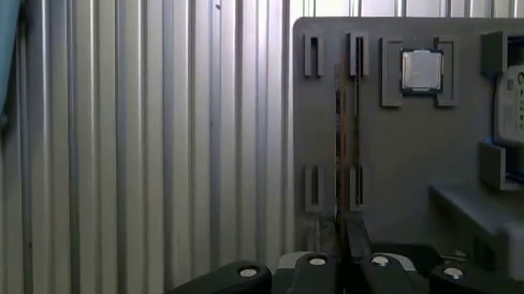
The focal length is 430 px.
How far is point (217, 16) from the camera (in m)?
0.356
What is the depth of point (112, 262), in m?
0.360
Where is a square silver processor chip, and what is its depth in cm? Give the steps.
Pixel: (421, 64)
Opposite edges: (421, 49), (421, 91)
Size in the image = 91 - 49 = 42 px
Physical size ≈ 3.4 cm
Distance from the camera = focal length × physical size / size in the image = 430 × 3.4 / 42 = 34.8 cm
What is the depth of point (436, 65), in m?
0.347
